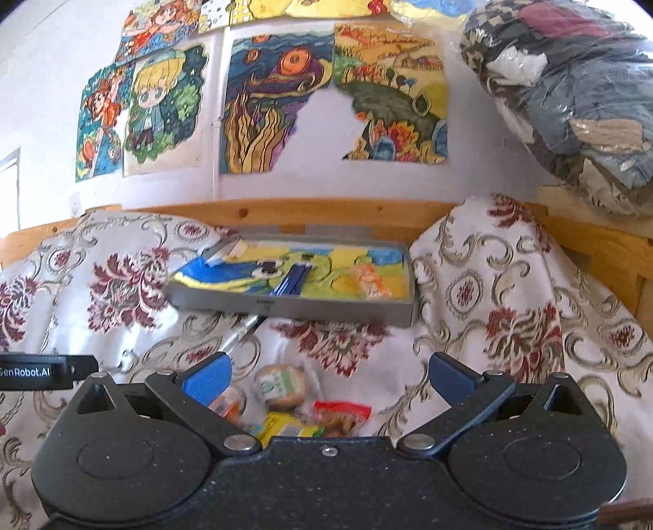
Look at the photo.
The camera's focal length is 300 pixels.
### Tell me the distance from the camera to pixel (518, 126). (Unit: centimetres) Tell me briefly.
44.0 centimeters from the camera.

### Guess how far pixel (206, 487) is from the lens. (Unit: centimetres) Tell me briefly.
Depth: 4.1 centimeters.

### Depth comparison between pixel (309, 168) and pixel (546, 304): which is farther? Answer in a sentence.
I think pixel (309, 168).

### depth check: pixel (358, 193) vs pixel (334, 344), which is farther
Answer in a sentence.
I'd go with pixel (358, 193).

